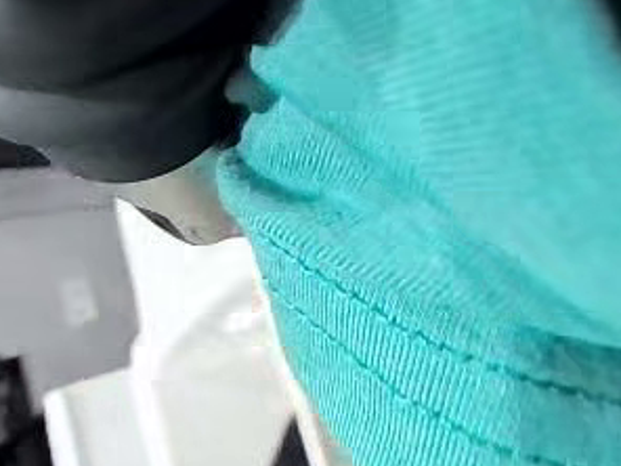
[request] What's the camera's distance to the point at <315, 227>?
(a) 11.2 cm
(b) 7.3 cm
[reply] (b) 7.3 cm
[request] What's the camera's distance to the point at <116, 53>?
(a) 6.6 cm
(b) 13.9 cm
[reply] (a) 6.6 cm
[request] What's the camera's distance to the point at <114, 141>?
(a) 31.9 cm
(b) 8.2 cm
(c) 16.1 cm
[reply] (b) 8.2 cm
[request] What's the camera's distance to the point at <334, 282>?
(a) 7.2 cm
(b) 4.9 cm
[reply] (a) 7.2 cm
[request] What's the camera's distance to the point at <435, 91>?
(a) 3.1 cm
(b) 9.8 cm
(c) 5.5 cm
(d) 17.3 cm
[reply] (c) 5.5 cm
